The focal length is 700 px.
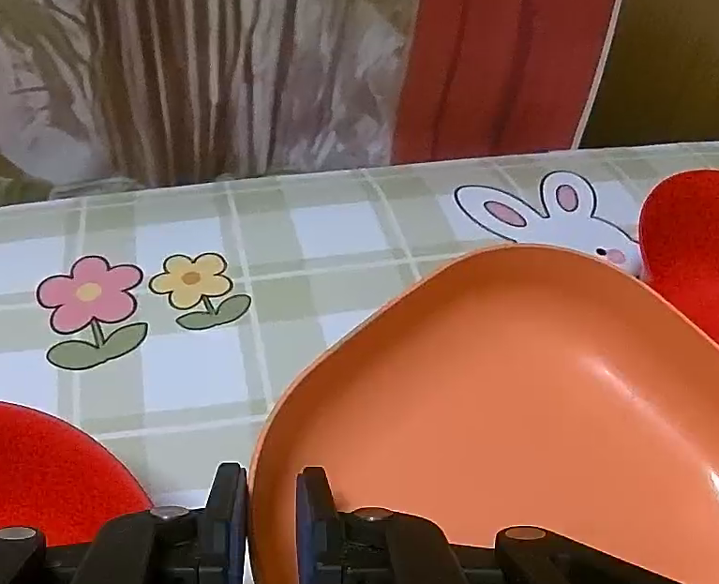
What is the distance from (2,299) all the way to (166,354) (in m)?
0.071

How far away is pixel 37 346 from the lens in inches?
9.06

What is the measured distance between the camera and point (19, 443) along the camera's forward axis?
159 millimetres

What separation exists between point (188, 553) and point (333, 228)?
199mm

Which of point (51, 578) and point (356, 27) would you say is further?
point (356, 27)

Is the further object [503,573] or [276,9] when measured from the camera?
[276,9]

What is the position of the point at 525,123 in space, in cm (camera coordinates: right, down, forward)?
(8.6, -8.5, 34.6)

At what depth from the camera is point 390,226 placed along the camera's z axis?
0.947 feet

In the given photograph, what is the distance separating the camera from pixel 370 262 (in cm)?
27.3

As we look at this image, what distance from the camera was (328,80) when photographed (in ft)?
1.012

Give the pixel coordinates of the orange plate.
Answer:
(543, 432)

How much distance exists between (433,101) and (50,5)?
0.588ft

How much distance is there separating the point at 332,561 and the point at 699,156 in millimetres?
333

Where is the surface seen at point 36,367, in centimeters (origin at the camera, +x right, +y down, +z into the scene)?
(-11.1, 2.6, 22.4)

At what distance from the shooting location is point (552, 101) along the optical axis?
0.337 m

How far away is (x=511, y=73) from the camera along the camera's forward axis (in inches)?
12.58

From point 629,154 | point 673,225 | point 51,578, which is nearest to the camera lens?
point 51,578

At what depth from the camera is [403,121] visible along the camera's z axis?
33.5cm
